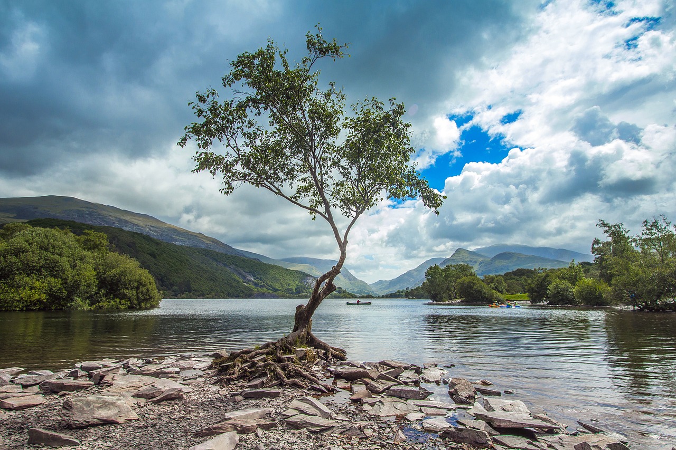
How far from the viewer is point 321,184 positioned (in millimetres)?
25125

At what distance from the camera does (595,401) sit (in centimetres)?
1423

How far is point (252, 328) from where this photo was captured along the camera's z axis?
51.4 metres

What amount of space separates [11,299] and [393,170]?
94528 mm

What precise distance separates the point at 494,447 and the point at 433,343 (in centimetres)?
2657

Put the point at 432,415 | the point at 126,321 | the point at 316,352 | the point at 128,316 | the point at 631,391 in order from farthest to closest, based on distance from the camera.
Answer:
the point at 128,316, the point at 126,321, the point at 316,352, the point at 631,391, the point at 432,415

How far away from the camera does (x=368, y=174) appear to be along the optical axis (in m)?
24.4

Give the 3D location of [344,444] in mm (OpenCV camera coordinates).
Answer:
(173, 5749, 8867)

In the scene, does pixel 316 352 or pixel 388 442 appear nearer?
pixel 388 442

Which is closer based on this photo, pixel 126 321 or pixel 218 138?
pixel 218 138

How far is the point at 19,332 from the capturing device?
3844 centimetres

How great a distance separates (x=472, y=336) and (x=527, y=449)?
113 ft

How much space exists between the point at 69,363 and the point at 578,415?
27861 millimetres

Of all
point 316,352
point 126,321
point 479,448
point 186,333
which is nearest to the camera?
point 479,448

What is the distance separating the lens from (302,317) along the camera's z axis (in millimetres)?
23188

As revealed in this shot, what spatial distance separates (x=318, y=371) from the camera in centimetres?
1844

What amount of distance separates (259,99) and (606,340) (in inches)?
1606

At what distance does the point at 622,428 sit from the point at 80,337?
44.0m

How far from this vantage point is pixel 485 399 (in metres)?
13.0

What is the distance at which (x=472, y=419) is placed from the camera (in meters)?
11.4

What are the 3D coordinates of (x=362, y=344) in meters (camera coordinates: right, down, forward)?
(2.43, 11.83, 33.59)

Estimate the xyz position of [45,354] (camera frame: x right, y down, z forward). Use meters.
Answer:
(-21.26, 9.45, 24.64)

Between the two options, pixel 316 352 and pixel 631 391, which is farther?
pixel 316 352
